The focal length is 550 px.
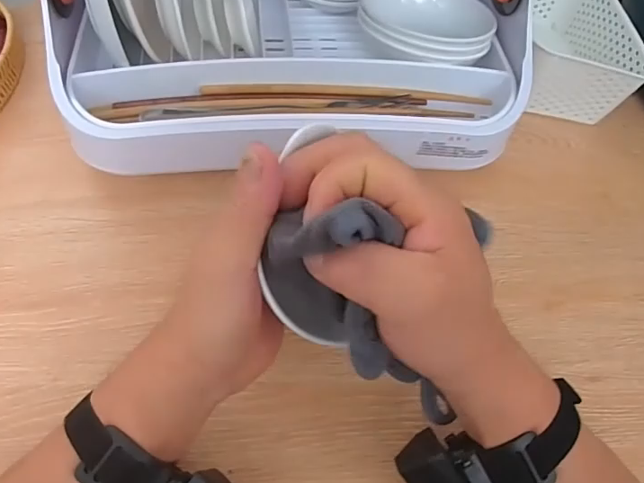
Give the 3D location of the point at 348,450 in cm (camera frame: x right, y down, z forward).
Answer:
(1.9, 13.1, 33.4)

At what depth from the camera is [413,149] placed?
16.15 inches

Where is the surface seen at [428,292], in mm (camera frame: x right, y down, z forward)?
(45, 20, 228)

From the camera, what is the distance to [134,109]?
402mm

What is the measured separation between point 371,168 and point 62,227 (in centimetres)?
28.1

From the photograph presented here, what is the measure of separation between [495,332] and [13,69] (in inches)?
19.43

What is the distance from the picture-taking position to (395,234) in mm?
244

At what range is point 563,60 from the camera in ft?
1.444

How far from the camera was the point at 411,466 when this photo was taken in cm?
28.6

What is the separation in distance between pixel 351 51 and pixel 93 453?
0.388m

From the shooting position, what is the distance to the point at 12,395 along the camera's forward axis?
1.089 ft

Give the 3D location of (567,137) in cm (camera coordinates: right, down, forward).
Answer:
(24.3, -11.2, 50.6)

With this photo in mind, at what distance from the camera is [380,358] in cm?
26.6

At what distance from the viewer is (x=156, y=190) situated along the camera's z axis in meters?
0.432

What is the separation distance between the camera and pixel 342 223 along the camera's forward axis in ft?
0.729
